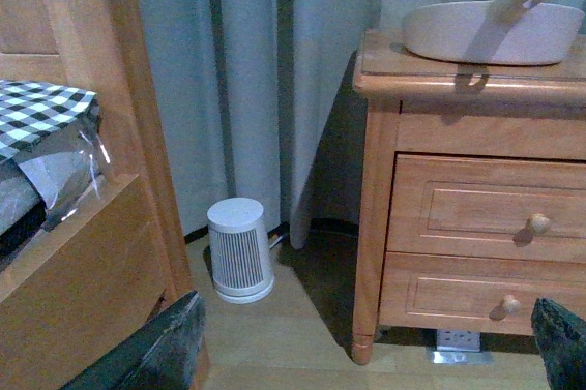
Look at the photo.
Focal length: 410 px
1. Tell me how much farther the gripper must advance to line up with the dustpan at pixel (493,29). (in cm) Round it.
41 centimetres
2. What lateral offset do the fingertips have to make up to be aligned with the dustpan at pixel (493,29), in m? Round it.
right by 0.17 metres
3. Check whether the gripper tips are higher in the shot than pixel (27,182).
no
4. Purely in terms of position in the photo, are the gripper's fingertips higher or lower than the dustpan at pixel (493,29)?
lower
